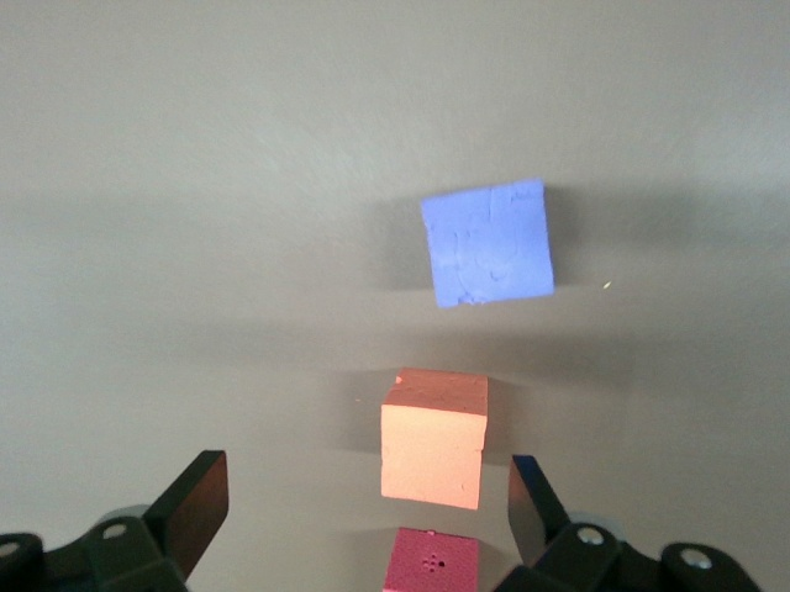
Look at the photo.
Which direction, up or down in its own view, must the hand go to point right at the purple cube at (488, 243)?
up
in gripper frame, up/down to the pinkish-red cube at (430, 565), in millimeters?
down 133 mm
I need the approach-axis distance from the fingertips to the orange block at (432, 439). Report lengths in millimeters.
106 mm
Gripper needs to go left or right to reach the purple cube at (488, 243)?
right
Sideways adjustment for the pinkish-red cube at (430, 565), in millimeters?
right 32 mm
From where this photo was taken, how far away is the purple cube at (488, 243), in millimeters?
247 mm
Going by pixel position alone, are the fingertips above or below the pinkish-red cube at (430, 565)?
above
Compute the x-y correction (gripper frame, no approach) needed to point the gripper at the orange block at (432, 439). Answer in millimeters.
right 29 mm; down 26 mm
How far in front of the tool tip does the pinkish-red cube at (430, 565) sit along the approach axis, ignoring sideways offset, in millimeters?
152 mm
